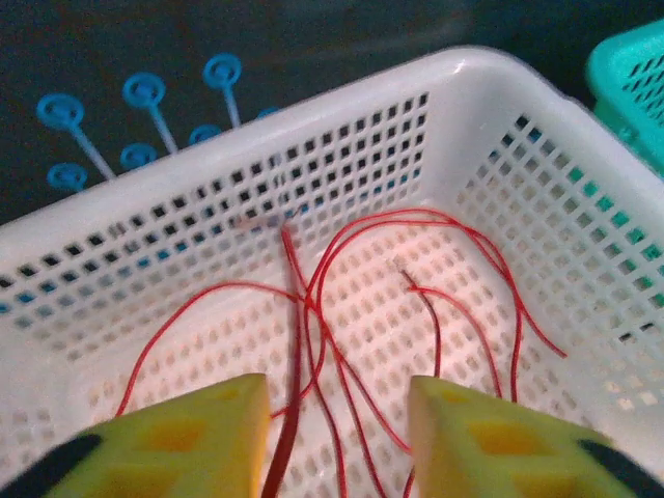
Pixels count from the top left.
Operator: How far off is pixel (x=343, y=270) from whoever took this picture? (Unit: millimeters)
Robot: The camera is 271 mm from pixel (x=343, y=270).
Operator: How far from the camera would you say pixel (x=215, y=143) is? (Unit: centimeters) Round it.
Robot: About 19 cm from the camera.
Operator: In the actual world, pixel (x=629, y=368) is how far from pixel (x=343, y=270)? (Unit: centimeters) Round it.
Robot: Straight line: 17 cm.
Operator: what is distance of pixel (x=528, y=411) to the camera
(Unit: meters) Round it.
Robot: It's 0.07 m away.
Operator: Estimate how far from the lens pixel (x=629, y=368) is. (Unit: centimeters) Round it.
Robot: Roughly 22 cm from the viewpoint.
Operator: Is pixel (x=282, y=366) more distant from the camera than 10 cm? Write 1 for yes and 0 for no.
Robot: 1
